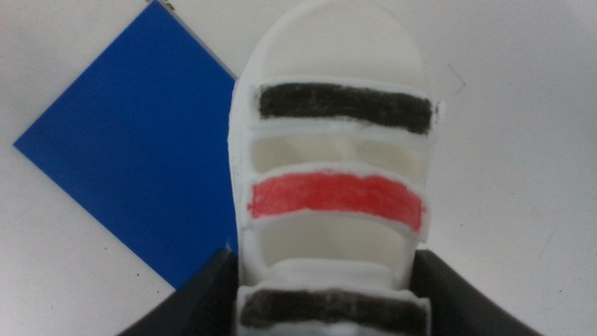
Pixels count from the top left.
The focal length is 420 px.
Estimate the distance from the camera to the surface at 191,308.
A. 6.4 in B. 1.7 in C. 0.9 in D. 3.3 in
D
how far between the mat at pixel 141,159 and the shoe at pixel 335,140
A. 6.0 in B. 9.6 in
A
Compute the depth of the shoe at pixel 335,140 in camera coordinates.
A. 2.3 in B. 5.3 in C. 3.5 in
C
